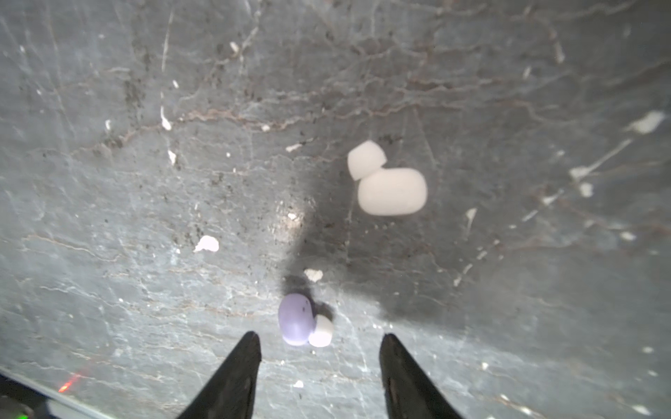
Figure out the three-component gripper-frame offset to the loose lavender two-lobed plastic earbud near (x=295, y=318).
To get to the loose lavender two-lobed plastic earbud near (x=295, y=318): 1.0 cm left, 0.5 cm up and 0.7 cm forward.
